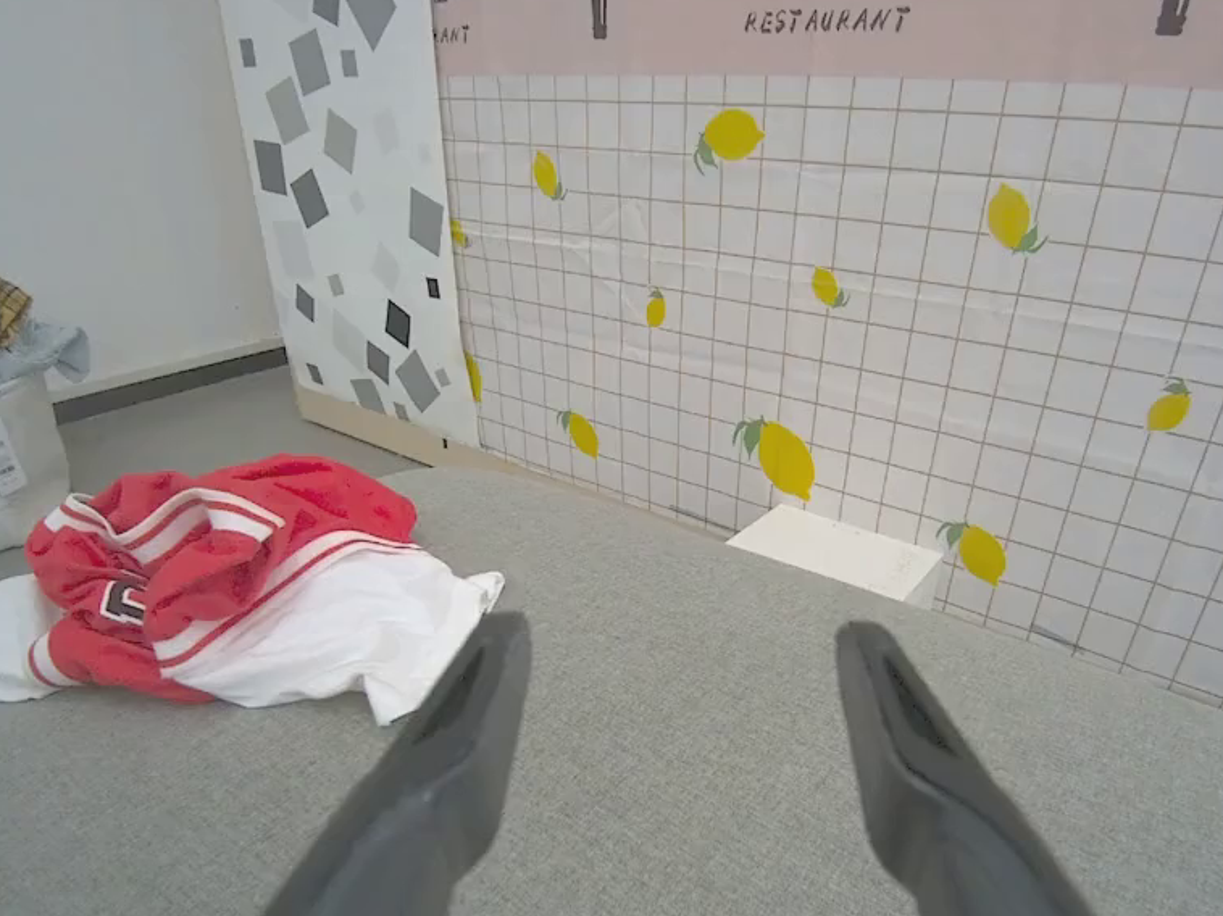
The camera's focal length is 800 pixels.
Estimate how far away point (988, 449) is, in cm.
85.1
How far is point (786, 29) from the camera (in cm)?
79.3
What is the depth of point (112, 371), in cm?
173.0
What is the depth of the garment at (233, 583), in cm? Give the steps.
Real size: about 20.7 cm
Opposite edges: (34, 572), (495, 599)
Apparent size = sqrt((495 - 34)^2 + (599 - 572)^2) = 462 px
Depth = focal length * real size / apparent size = 800 * 20.7 / 462 = 35.8 cm
